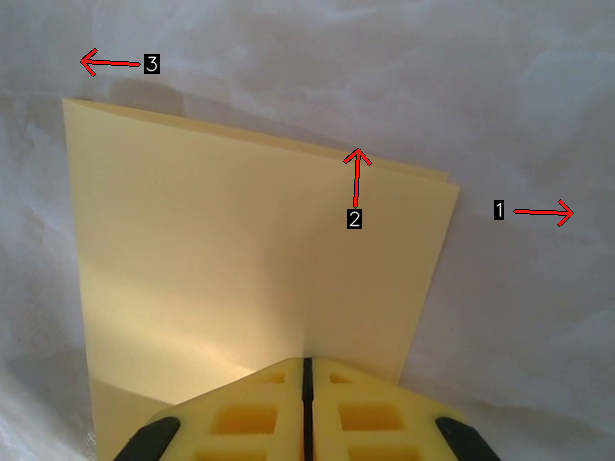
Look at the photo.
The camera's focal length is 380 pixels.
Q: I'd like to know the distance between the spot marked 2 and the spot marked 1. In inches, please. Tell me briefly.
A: Close to 1.5 in.
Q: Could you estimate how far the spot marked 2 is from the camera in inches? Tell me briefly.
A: I'd say 3.0 in.
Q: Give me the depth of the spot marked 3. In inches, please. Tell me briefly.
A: Close to 3.9 in.
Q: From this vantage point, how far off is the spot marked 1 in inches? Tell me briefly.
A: The spot marked 1 sits about 2.5 in away.
